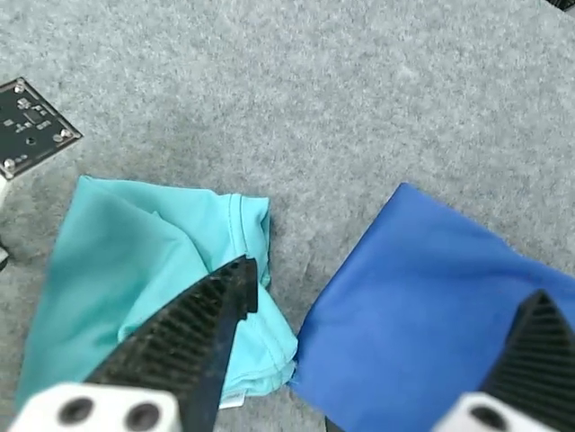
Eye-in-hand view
> how far behind the blue shirt @ (x=431, y=307), depth-wise, is the spot at pixel (x=512, y=234), in millimeters?
54
